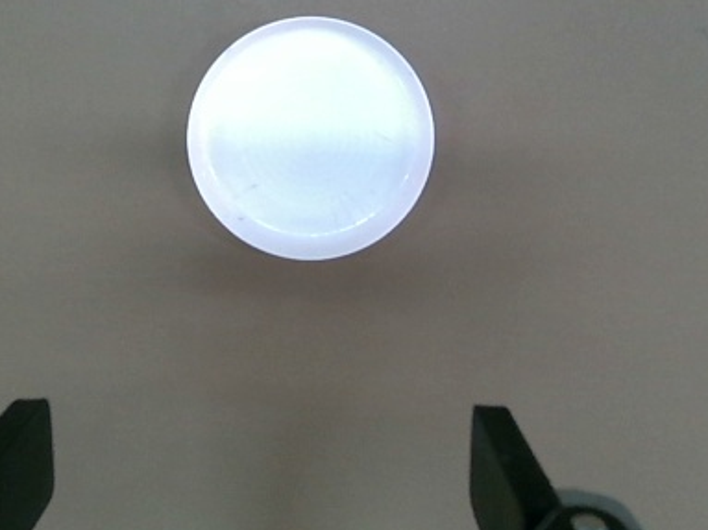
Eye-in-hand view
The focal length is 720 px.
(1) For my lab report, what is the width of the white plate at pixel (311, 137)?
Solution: Probably around 18.4 centimeters.
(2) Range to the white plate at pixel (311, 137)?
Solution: Somewhere near 54.5 centimeters.
